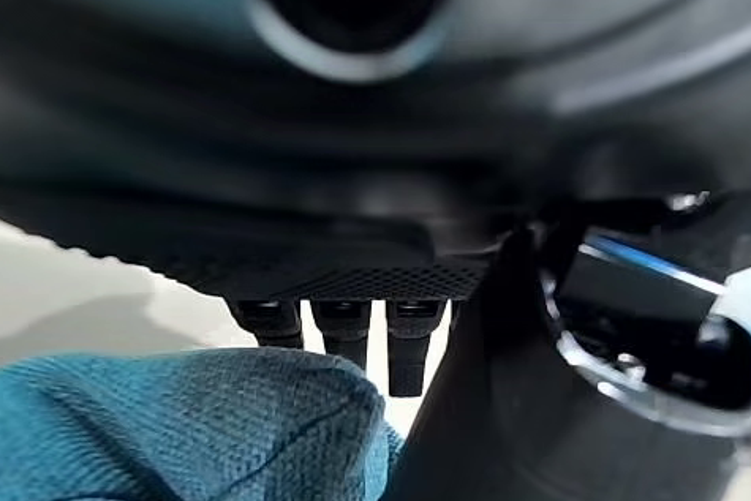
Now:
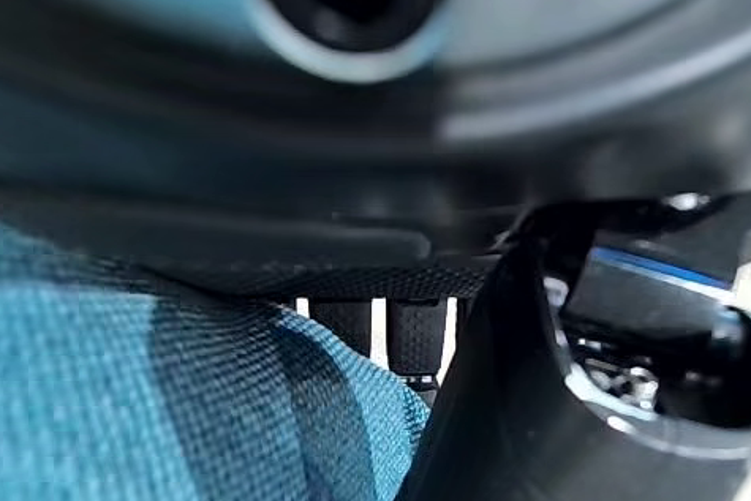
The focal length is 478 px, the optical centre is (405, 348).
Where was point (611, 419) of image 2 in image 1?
moved
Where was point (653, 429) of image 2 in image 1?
moved
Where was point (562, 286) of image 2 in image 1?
moved
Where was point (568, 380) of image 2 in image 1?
moved
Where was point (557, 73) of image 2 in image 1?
moved
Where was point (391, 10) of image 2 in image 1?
on the gripper
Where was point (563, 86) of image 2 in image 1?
moved
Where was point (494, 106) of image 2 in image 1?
moved
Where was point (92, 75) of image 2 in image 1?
on the gripper
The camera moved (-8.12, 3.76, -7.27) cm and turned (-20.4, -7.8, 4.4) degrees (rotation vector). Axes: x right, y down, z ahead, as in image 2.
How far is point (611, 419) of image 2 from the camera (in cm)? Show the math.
In image 1: it moved, so can't triangulate
Depth by eye: about 5.1 cm
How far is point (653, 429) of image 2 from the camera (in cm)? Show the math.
In image 1: it moved, so can't triangulate
Depth by eye: about 5.1 cm
